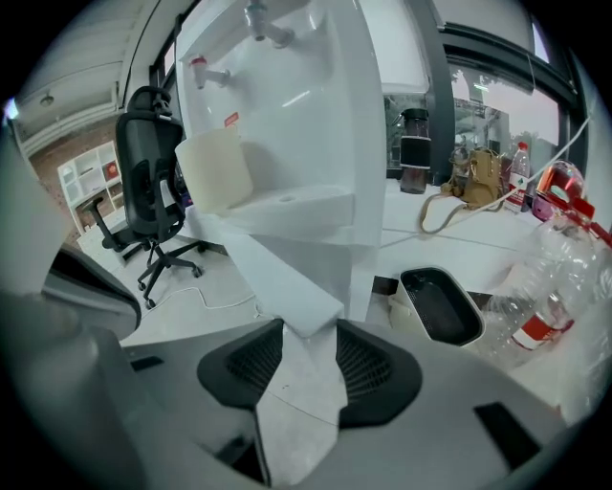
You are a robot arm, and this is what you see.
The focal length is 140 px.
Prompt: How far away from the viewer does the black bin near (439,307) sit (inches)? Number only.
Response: 12.3

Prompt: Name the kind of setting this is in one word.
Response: Office

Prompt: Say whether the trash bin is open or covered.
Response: The trash bin is open at the top.

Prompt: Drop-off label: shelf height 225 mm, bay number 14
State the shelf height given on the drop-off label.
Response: The shelf height on the label is 225 mm.

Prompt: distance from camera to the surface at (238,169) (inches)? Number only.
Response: 6.0

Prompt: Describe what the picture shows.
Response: A wide-angle view from a gripper shows a white water dispenser with a pale cup-shaped object on it, an office chair to the left, and a bin, bottles and a brown bag to the right.

